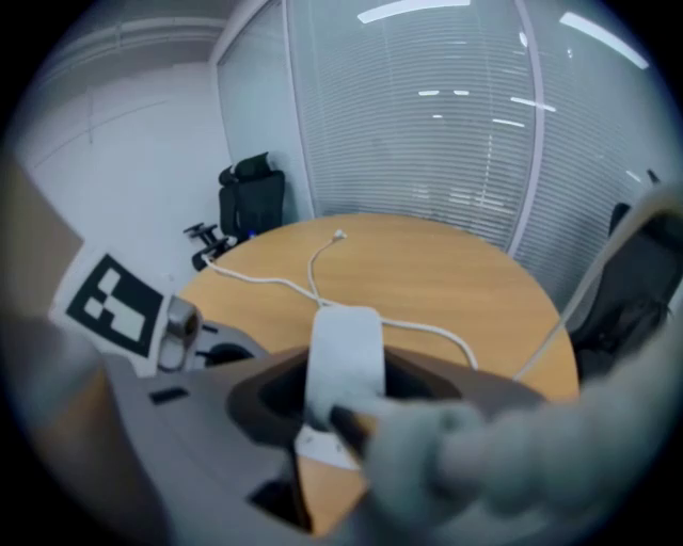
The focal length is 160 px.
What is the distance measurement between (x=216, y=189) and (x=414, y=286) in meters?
2.04

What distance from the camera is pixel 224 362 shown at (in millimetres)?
129

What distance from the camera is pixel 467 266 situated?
0.35m

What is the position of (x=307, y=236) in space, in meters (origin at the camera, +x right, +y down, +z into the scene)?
(-0.141, -0.122, 0.581)

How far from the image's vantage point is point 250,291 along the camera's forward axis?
335 millimetres

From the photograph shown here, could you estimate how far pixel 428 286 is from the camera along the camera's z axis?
308 millimetres

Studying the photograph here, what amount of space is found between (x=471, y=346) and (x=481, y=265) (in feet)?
0.90

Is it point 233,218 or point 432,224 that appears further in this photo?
point 233,218

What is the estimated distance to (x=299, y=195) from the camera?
3.360 feet

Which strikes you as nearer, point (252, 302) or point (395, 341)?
point (395, 341)

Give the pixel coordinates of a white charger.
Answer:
(344,351)

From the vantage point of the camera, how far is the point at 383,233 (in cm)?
55.0

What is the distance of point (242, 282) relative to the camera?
36.8 cm

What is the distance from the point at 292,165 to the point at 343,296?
99.4 cm

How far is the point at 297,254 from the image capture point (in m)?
0.47

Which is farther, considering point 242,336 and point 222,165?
point 222,165

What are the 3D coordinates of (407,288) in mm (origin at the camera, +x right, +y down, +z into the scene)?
(123, 39, 310)

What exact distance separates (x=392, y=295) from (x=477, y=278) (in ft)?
0.72
